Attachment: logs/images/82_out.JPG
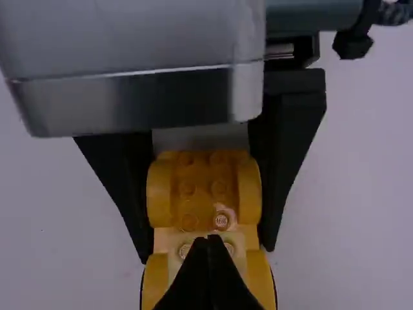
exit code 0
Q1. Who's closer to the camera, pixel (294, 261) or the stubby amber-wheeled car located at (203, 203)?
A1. The stubby amber-wheeled car located at (203, 203).

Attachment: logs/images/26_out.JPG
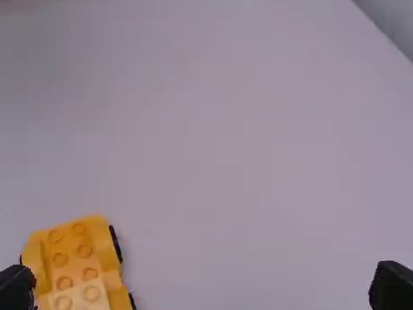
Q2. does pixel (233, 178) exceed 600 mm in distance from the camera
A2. No.

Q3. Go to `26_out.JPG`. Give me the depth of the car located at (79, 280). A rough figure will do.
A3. 216 mm.

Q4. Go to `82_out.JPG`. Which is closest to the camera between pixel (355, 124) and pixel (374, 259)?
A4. Pixel (374, 259).

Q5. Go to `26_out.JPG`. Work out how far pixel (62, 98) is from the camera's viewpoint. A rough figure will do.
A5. 318 mm.

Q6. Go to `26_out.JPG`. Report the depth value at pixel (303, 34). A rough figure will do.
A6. 404 mm.

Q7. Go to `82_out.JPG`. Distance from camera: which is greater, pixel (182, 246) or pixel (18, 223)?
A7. Pixel (18, 223).

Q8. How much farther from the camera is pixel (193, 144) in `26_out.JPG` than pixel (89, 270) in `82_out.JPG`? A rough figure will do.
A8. 174 mm.

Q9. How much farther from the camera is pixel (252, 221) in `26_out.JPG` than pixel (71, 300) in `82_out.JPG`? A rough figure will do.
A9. 150 mm.

